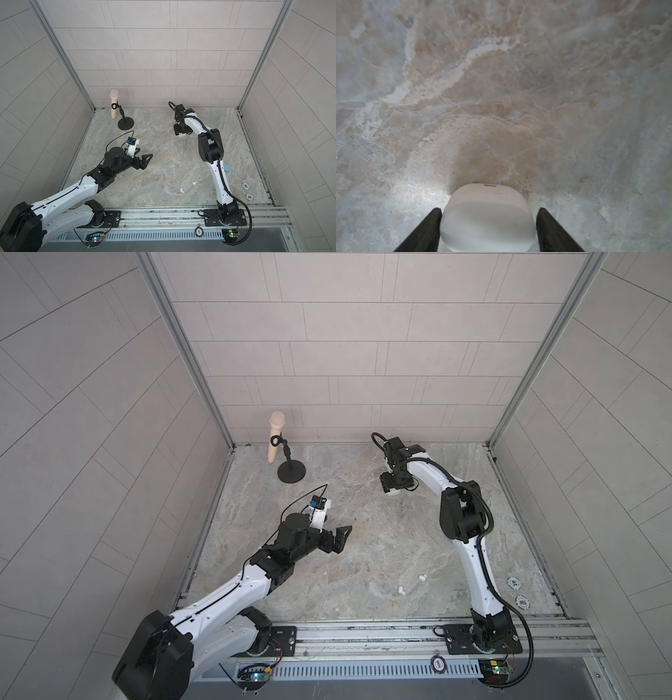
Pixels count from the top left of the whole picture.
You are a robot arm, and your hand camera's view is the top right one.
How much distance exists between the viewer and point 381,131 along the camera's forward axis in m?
0.089

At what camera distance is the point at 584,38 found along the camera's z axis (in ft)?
0.315

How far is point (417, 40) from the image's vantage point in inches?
3.29

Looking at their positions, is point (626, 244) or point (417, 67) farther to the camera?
point (626, 244)

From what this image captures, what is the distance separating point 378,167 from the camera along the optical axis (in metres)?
0.092

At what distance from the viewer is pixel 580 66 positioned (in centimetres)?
9.8

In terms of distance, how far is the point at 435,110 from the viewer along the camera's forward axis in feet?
0.299

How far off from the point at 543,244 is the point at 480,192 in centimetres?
4.5

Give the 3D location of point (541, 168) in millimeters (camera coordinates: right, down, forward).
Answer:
(27, 30, 106)

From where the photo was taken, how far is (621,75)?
102mm

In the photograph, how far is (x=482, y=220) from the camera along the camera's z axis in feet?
0.246

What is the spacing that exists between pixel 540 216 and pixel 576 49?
98 mm

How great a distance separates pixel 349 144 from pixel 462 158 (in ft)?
0.267

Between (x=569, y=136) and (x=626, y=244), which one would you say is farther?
(x=626, y=244)

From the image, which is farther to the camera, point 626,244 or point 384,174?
point 626,244

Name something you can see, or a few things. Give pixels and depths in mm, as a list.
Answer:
- white charging case (487, 218): 76 mm

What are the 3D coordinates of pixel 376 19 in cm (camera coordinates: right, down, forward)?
(-7.6, -6.0, 7.9)

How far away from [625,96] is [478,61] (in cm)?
9.8
